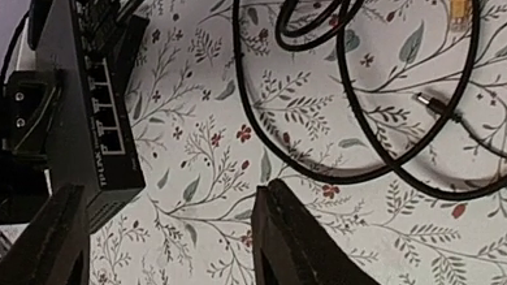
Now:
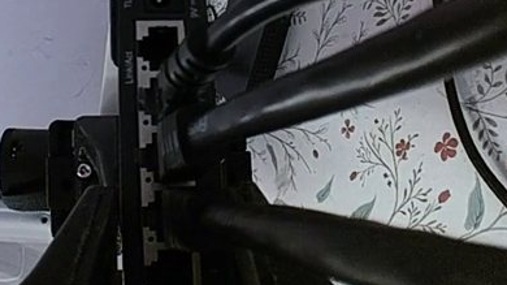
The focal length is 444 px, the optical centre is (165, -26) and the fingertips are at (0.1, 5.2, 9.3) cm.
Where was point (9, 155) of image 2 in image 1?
out of view
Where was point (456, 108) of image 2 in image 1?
[248, 108]
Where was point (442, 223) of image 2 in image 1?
[246, 182]
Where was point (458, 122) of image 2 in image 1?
[250, 117]
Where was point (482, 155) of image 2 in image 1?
[267, 134]
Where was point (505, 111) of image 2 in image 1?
[279, 106]
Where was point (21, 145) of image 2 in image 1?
out of view
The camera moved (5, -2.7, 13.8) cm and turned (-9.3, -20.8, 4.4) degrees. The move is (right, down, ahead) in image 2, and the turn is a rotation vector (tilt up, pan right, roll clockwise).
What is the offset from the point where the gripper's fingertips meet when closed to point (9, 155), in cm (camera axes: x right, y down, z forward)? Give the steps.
In image 1: out of view, so can't triangulate
Depth: about 26.3 cm
Right of the camera: about -10.2 cm
Down from the camera: about 11.9 cm
Offset = (right, down, depth) - fingertips = (-10.2, 11.9, 26.3) - (0.1, 5.2, 9.3) = (-10.3, 6.7, 17.0) cm
Between the fingers? no
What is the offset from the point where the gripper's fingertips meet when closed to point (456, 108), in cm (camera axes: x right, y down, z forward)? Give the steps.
In image 1: (248, 108)
Lens distortion: too large to triangulate
Depth: about 20.0 cm
Right of the camera: about 16.1 cm
Down from the camera: about 7.4 cm
Offset = (right, down, depth) - fingertips = (16.1, 7.4, 20.0) - (0.1, 5.2, 9.3) = (16.0, 2.2, 10.7) cm
Between the fingers? no
